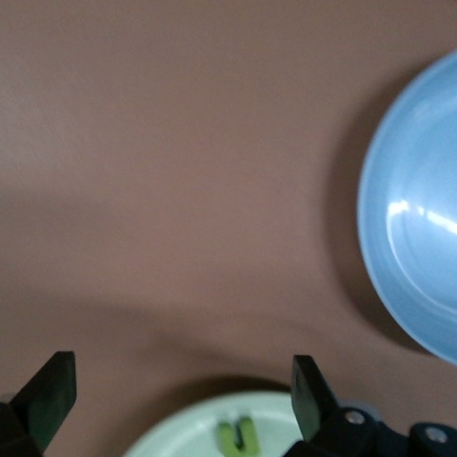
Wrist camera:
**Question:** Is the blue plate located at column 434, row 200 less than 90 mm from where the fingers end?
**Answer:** nope

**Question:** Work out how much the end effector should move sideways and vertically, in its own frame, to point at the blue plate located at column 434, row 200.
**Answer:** right by 155 mm, then up by 76 mm

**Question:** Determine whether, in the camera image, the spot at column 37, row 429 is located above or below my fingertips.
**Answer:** below

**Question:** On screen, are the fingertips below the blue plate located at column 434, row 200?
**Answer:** yep

